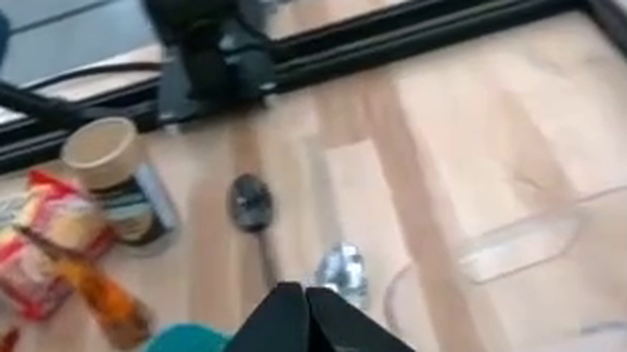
- How far should the jaws open to grab the seasoning jar at column 104, row 154? Round it.
- ~0.05 metres
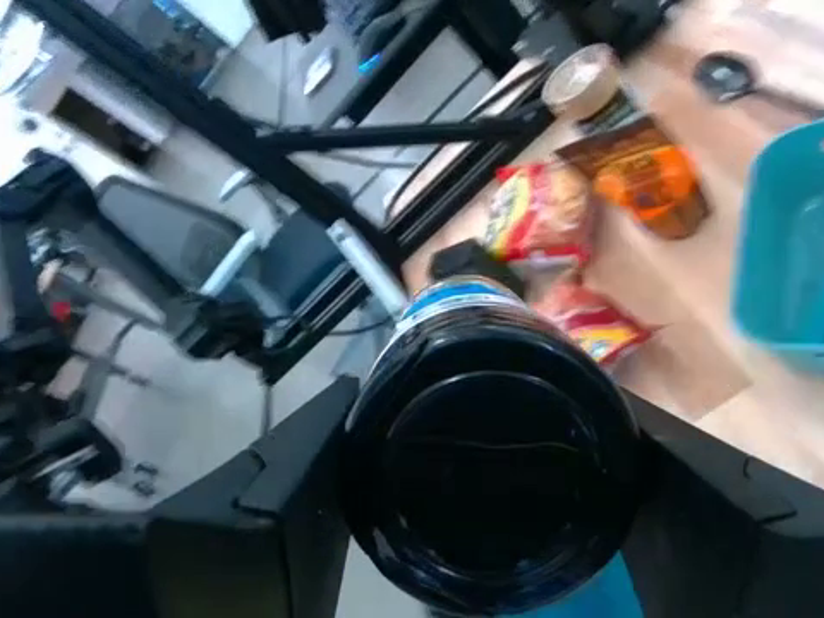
- How far should the jaws open to grab the black-lidded jar? Round it.
- ~0.04 metres
